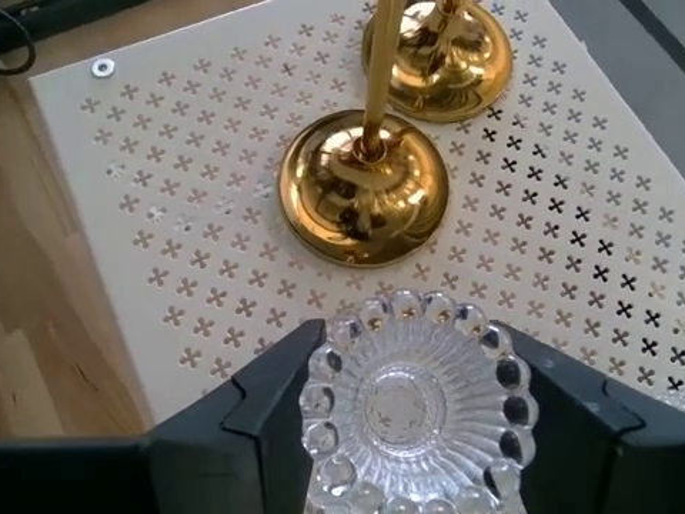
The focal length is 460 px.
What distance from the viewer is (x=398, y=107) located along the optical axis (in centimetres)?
19.3

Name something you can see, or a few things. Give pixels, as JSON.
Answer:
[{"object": "clear glass holder", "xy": [404, 393]}]

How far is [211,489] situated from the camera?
45 mm

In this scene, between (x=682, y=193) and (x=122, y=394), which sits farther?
(x=122, y=394)

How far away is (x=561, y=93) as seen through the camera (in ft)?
0.652

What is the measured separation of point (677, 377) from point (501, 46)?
0.489ft

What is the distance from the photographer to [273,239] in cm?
17.7

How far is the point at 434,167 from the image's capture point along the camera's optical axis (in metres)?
0.172

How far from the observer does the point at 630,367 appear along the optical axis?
0.535ft

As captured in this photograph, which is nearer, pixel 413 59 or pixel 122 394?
pixel 413 59

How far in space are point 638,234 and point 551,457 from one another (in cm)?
14.3

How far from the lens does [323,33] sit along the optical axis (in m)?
0.207

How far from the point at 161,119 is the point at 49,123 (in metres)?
0.044

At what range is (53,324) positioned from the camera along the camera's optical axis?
12.63 inches

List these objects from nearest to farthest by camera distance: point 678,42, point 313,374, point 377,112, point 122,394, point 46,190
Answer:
point 313,374
point 377,112
point 122,394
point 46,190
point 678,42

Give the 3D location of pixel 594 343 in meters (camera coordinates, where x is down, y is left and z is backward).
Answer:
(0.032, -0.093, -0.166)

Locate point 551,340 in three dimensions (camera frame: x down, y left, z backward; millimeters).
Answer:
(31, -77, -166)

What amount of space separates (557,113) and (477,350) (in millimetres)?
151
